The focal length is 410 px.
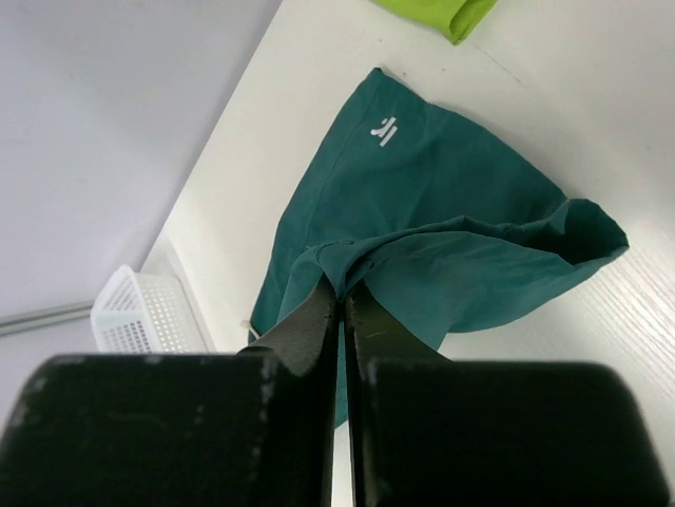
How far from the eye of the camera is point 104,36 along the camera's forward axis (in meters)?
0.465

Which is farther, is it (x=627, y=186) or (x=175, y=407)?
(x=627, y=186)

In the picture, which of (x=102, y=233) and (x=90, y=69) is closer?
(x=90, y=69)

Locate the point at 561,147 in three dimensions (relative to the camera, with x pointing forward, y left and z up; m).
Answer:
(0.388, -0.215, 0.084)

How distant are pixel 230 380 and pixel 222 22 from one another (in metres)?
0.591

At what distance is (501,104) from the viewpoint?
0.420 meters

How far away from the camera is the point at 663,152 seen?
1.116 feet

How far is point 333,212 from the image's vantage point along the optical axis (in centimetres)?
52.2

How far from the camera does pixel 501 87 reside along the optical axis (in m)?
0.419

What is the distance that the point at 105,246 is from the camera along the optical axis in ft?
2.418

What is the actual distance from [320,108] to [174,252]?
45.5cm

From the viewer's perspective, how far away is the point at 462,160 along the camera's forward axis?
0.424 m

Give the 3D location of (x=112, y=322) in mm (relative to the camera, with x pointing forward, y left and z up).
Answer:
(870, 494, -192)

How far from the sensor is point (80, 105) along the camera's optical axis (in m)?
0.509

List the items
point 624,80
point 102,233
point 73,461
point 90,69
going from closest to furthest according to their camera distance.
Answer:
point 73,461 → point 624,80 → point 90,69 → point 102,233

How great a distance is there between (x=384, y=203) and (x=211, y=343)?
47.4cm

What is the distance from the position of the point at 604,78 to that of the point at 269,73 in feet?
1.451

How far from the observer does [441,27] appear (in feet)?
1.369

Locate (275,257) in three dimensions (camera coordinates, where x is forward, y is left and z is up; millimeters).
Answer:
(613, 96, -31)

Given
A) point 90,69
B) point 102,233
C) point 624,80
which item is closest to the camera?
point 624,80

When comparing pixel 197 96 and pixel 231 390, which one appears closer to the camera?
pixel 231 390

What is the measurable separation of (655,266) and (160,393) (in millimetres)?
424

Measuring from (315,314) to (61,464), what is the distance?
0.070 metres
